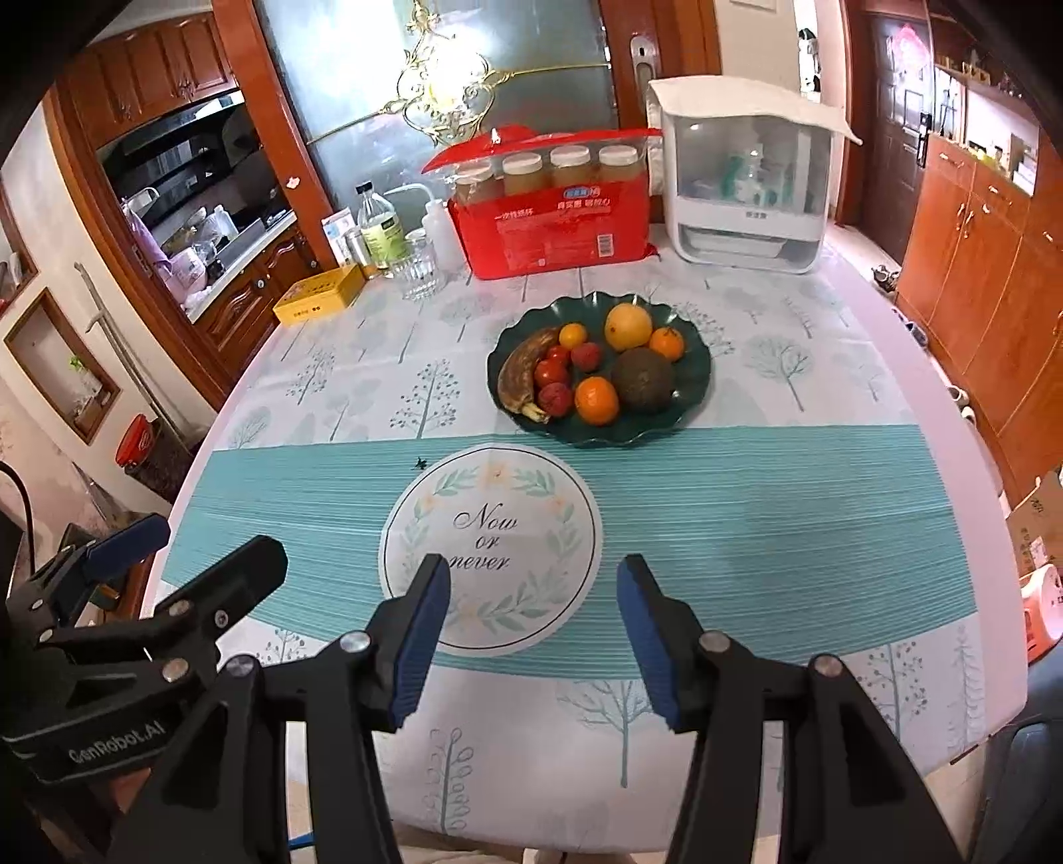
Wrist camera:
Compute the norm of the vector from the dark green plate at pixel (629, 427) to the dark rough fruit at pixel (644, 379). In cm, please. 5 centimeters
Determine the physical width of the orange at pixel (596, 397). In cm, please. 4 centimeters
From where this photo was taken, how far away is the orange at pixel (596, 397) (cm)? 36 centimeters
